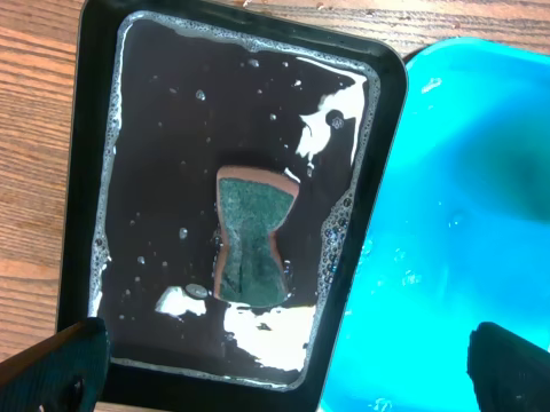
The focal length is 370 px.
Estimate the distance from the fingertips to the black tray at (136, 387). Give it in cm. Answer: approximately 23.8 cm
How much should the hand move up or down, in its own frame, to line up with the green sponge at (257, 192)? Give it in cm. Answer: 2.4 cm down
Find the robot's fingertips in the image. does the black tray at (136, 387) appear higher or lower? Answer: lower
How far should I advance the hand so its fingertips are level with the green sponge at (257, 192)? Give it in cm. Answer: approximately 14.6 cm
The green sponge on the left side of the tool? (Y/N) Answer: Y
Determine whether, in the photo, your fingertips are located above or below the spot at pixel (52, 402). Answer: above
